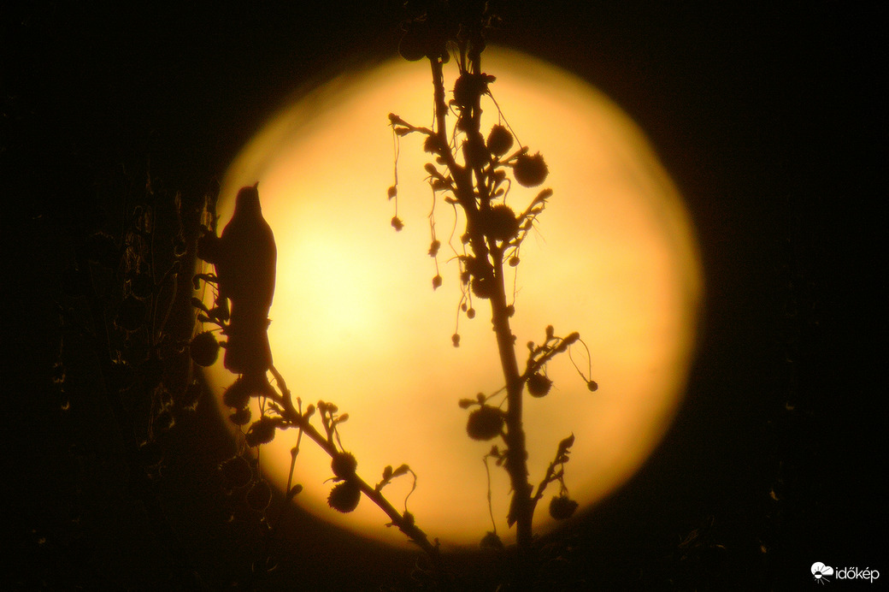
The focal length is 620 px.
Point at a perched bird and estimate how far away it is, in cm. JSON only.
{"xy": [246, 283], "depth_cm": 48.1}
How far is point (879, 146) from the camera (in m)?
0.530
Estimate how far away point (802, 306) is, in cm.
45.0
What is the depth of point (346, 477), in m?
0.510
